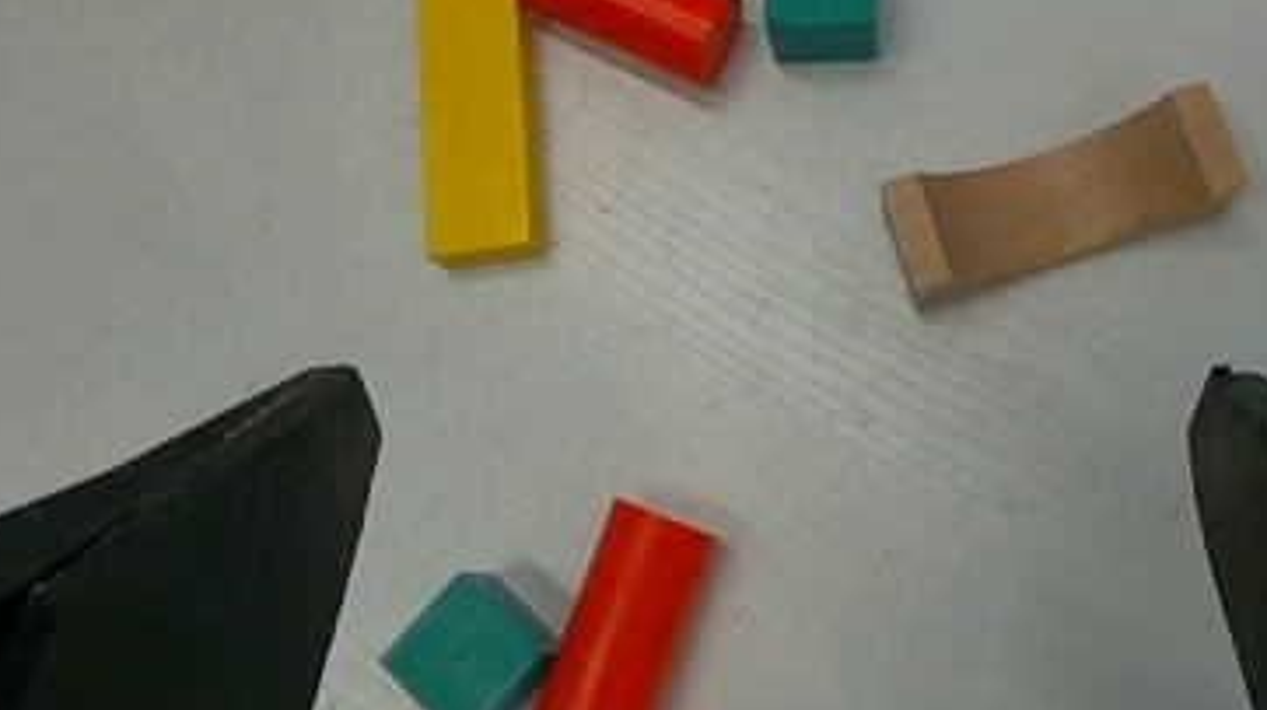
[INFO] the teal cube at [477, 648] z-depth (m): 0.282
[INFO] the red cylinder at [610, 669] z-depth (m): 0.280
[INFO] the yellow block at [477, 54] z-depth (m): 0.327
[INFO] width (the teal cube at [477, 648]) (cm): 2.7
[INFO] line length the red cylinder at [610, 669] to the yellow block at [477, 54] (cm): 14.3
